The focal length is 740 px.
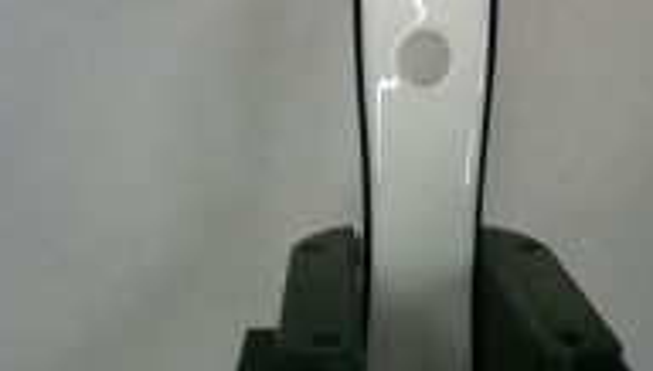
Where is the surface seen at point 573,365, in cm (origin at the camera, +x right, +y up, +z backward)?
(2.4, -1.8, -7.0)

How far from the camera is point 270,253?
0.424 ft

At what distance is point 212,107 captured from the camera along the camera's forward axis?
133mm

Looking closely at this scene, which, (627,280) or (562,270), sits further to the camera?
(627,280)

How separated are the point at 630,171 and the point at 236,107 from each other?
0.239ft

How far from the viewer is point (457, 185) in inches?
3.62

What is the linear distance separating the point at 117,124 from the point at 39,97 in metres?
0.014

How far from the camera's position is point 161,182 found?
13.1 cm

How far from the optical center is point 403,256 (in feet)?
0.301

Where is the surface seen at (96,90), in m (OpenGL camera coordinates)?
(-0.040, 0.017, -0.133)

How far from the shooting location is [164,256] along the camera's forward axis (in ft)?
0.422

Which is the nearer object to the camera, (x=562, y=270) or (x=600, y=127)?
(x=562, y=270)

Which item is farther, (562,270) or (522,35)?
(522,35)

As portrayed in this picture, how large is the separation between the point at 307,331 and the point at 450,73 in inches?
1.43

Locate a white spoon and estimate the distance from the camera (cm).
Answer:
(420, 151), 9.1 cm

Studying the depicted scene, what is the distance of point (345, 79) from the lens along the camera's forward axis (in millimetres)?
135

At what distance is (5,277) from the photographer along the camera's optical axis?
127 millimetres

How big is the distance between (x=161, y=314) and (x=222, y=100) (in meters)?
0.039
